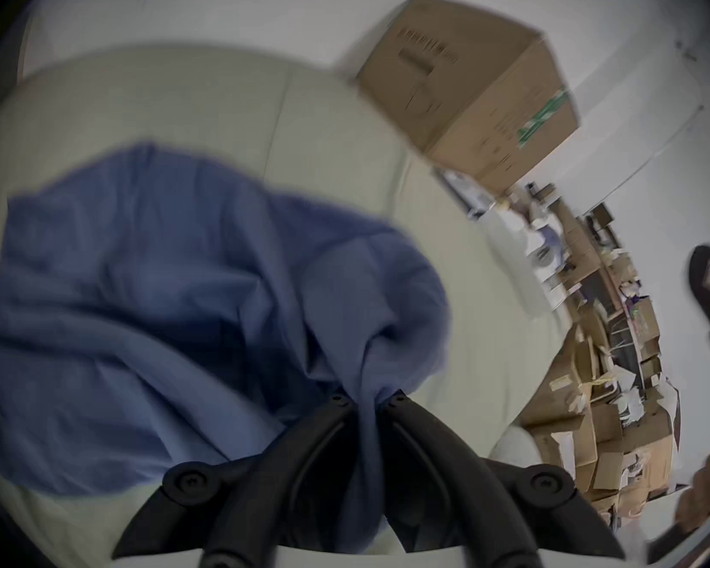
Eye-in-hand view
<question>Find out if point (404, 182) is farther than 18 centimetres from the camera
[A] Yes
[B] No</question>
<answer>A</answer>
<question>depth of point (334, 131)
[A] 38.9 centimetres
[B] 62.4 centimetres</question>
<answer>A</answer>
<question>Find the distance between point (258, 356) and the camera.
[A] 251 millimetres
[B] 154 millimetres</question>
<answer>B</answer>
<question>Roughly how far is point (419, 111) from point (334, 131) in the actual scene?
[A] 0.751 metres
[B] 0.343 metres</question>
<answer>B</answer>
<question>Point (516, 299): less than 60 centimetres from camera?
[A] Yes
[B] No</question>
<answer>A</answer>
